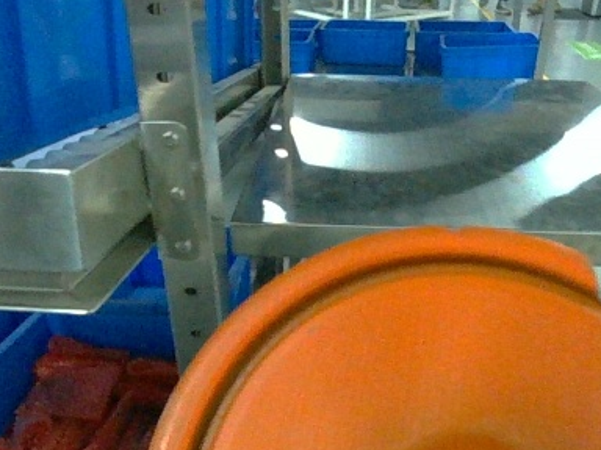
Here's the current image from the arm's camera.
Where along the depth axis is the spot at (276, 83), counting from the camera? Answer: 113.9 centimetres
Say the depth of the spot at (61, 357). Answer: 104.1 centimetres
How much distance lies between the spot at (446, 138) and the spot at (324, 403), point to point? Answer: 81.1 centimetres
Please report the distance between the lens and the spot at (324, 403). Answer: 9.9 centimetres
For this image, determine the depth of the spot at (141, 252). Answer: 53.2 centimetres
